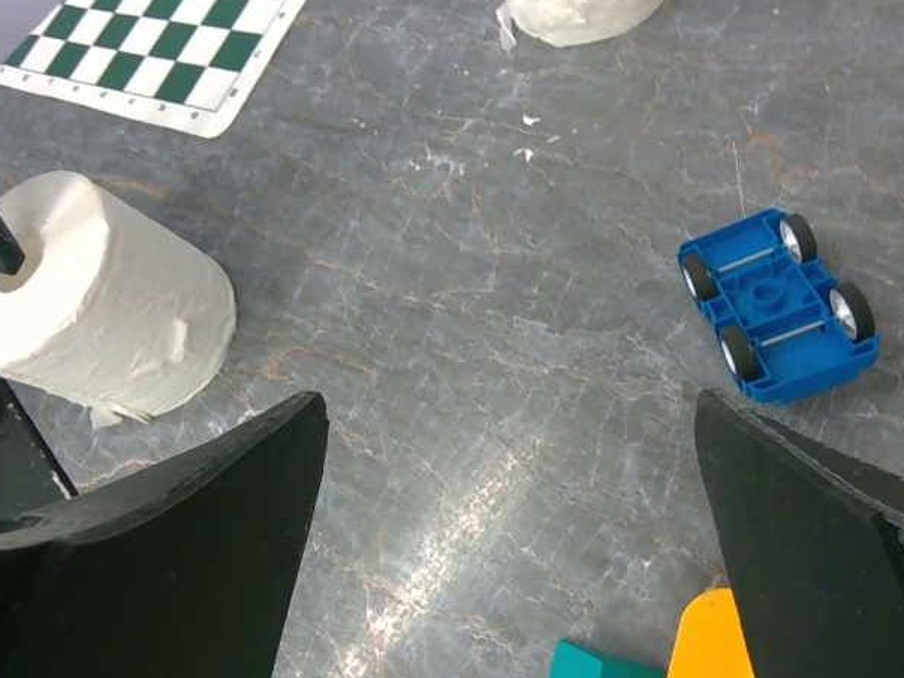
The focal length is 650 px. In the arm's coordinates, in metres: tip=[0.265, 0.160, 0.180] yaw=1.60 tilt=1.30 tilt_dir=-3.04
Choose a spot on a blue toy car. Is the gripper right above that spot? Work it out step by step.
Blue toy car: pixel (791, 318)
Where the gripper would land: (612, 506)
Error right in the picture ≈ 0.085 m
Error up in the picture ≈ 0.070 m
Picture right, in the arm's axes = (cos(yaw), sin(yaw)) = (cos(1.60), sin(1.60)) = (-0.029, 1.000)
Picture up, in the arm's axes = (-sin(yaw), cos(yaw)) = (-1.000, -0.029)
Move = error right × picture right + error up × picture up = 0.085 × (-0.029, 1.000) + 0.070 × (-1.000, -0.029) = (-0.072, 0.083) m
New position = tip + move = (0.265, 0.160) + (-0.072, 0.083) = (0.193, 0.243) m
Distance to move = √((-0.072)² + 0.083²) = 0.110 m
Lined up (within 0.02 m)? 0.110 ≥ 0.02, so no
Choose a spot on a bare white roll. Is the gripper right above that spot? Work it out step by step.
Bare white roll: pixel (102, 327)
Where the gripper would land: (612, 506)
Error right in the picture ≈ -0.241 m
Error up in the picture ≈ 0.087 m
Picture right, in the arm's axes = (cos(yaw), sin(yaw)) = (cos(1.60), sin(1.60)) = (-0.029, 1.000)
Picture up, in the arm's axes = (-sin(yaw), cos(yaw)) = (-1.000, -0.029)
Move = error right × picture right + error up × picture up = -0.241 × (-0.029, 1.000) + 0.087 × (-1.000, -0.029) = (-0.080, -0.244) m
New position = tip + move = (0.265, 0.160) + (-0.080, -0.244) = (0.185, -0.084) m
Distance to move = √((-0.080)² + (-0.244)²) = 0.257 m
Lined up (within 0.02 m)? 0.257 ≥ 0.02, so no
